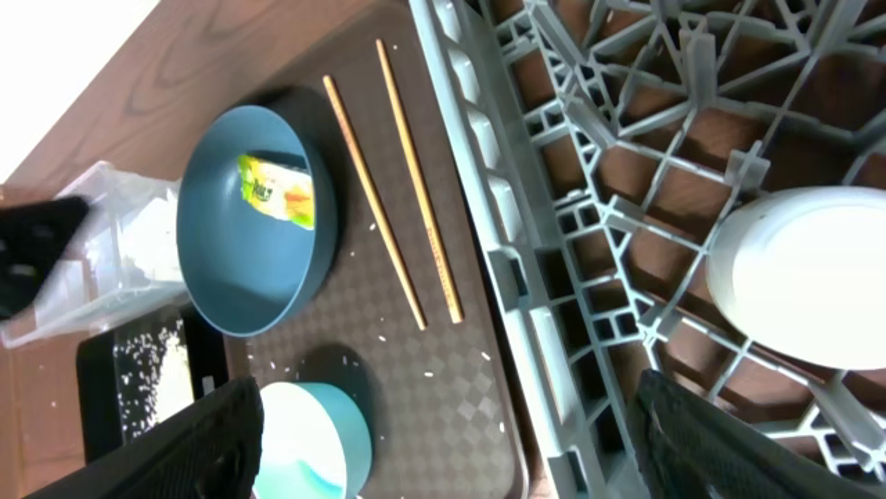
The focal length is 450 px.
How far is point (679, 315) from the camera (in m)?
0.229
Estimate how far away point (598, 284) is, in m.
0.271
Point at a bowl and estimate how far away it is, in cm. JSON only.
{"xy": [254, 258], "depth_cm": 45.2}
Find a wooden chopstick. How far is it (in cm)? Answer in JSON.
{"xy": [367, 185], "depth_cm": 37.1}
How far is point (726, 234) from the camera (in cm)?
18.2
